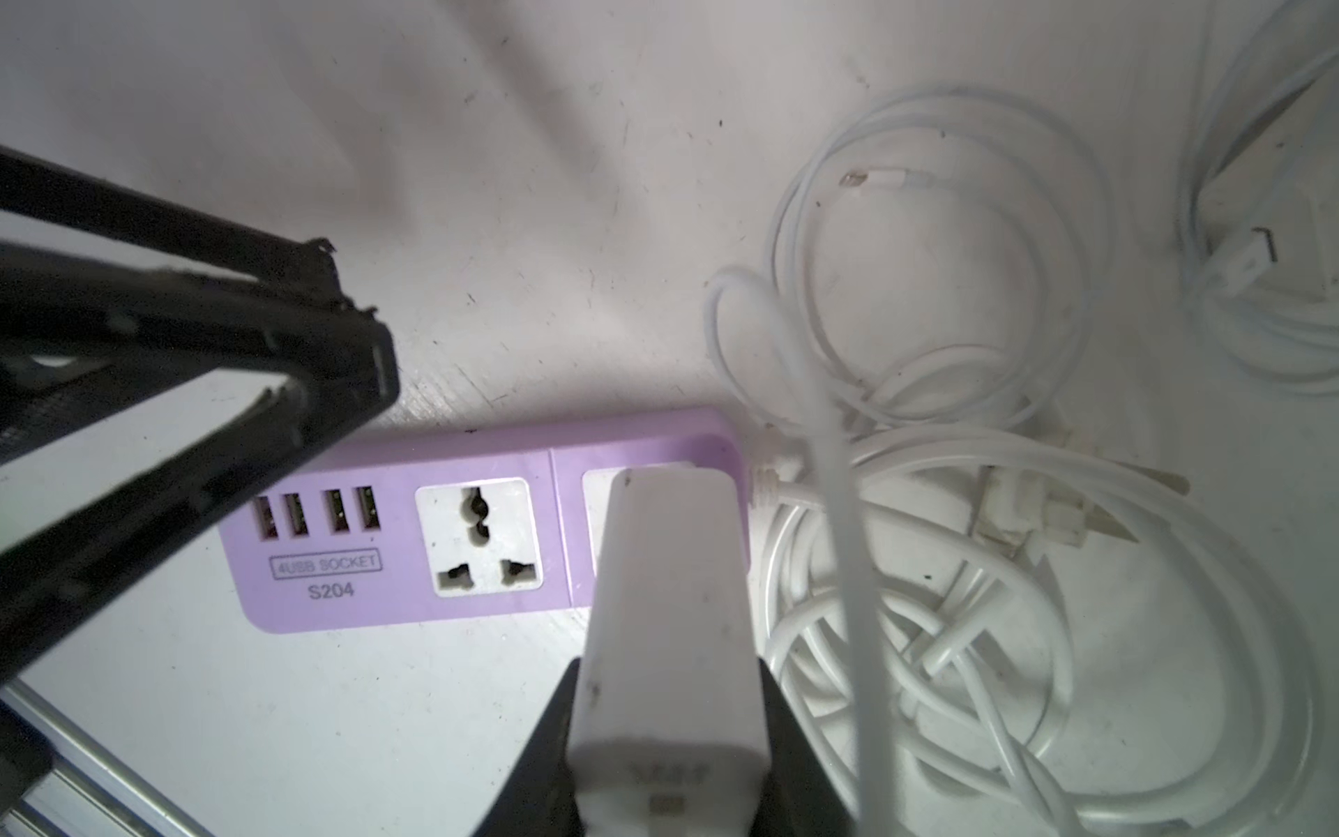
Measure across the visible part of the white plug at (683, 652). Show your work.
True span ≈ 2.6 cm
Edges: (584, 652), (754, 652)
Apparent span = 754 − 584 = 170 px
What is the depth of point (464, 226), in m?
0.15
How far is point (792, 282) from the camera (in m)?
0.16
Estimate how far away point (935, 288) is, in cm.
16.0
